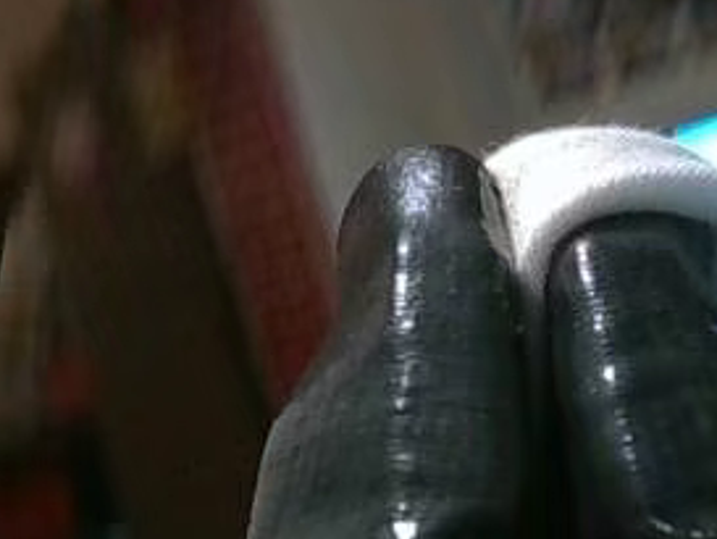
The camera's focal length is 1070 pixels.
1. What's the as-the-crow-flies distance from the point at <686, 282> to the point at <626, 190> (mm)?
12
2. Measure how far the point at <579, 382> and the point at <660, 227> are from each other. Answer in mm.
20
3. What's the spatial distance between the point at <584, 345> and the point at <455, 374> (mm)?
9
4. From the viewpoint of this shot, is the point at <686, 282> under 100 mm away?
Yep
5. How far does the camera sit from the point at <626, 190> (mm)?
82
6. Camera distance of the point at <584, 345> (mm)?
68
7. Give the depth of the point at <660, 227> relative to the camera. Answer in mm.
81
